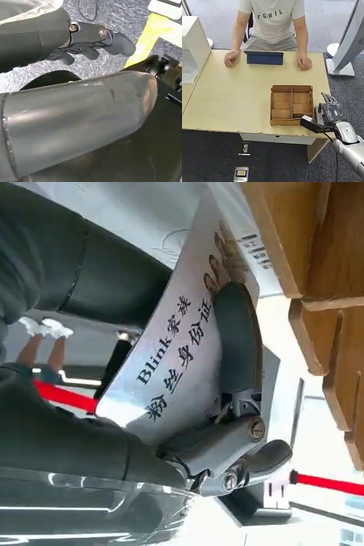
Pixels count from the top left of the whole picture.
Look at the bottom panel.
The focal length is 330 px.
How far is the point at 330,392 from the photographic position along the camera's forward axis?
8.8 cm

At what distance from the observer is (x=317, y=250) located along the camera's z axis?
75mm

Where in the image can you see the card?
[173,352]

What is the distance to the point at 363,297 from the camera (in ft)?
0.205

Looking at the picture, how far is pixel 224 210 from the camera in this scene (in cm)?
12.4

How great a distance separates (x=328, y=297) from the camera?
0.222ft
